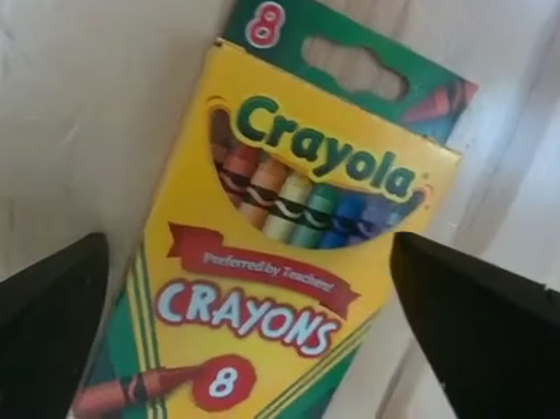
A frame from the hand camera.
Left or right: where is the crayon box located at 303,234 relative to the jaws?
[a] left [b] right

[b] right

